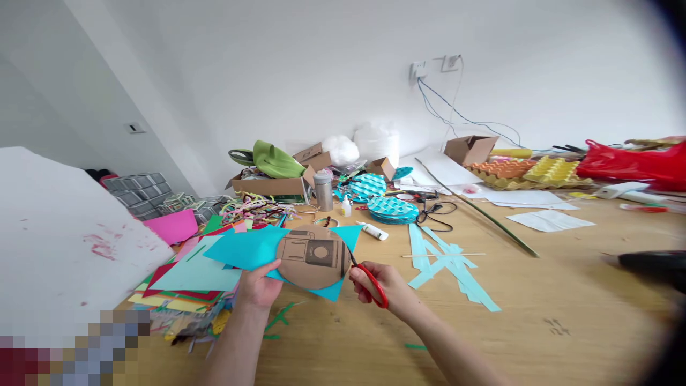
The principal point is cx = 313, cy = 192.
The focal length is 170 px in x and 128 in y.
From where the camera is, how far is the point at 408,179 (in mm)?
859

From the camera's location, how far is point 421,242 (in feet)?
1.559

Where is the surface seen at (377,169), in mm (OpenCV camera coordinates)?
(323, -153, 847)

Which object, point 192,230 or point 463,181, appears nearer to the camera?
point 192,230

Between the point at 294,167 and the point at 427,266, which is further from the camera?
the point at 294,167

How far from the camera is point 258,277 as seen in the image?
11.29 inches

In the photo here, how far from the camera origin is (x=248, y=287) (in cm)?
27.4

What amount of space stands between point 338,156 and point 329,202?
0.435 metres

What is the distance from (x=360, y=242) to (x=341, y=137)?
840 millimetres

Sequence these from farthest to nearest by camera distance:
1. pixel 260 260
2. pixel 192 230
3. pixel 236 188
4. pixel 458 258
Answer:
pixel 236 188 → pixel 192 230 → pixel 458 258 → pixel 260 260

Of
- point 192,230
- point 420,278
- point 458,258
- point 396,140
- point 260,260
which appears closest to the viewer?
point 260,260

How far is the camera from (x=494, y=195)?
0.693 meters

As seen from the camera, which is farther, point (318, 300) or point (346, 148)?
point (346, 148)

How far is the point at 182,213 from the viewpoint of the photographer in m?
0.695

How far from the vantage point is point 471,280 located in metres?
0.357

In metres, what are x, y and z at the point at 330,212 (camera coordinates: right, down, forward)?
(0.070, 0.108, 0.680)

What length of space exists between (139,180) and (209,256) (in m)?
0.720

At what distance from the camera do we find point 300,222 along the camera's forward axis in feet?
2.059

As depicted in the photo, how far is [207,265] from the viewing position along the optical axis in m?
0.468

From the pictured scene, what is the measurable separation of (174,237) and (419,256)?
2.517ft

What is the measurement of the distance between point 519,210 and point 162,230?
4.235 feet

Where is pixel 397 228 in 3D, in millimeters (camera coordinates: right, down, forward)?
(273, 155, 540)

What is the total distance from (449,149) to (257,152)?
106.7 cm
